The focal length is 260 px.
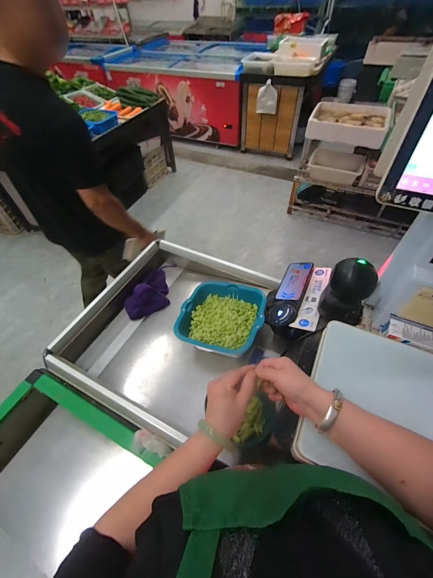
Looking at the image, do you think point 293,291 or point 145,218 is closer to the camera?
point 293,291

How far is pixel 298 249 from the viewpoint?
2196 millimetres

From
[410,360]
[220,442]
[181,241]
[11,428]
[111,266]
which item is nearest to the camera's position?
[220,442]

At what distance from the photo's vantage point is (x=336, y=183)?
7.613ft

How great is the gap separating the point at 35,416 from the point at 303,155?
2.718 meters

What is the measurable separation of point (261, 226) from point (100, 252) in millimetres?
1615

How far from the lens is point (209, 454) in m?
0.381

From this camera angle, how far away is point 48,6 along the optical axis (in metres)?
0.639

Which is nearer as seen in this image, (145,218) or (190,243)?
(190,243)

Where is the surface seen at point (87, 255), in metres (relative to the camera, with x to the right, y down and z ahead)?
(-0.639, -0.164, 1.279)

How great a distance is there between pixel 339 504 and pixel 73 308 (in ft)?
7.298

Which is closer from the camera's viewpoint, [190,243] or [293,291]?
[293,291]

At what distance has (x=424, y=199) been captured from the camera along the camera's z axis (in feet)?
1.216

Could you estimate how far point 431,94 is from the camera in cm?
30.6

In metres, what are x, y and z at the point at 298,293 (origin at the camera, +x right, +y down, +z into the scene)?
(0.223, 0.012, 0.707)

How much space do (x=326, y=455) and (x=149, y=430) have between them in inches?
15.59

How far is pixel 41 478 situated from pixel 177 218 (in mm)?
2190

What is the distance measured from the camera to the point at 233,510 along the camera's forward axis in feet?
0.814

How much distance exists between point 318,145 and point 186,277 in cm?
203.8

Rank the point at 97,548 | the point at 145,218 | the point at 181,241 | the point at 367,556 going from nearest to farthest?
the point at 367,556, the point at 97,548, the point at 181,241, the point at 145,218

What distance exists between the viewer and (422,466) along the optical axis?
1.002 ft

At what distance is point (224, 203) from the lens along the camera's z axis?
2620mm

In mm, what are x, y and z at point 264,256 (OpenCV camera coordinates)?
(411, -283, 2230)
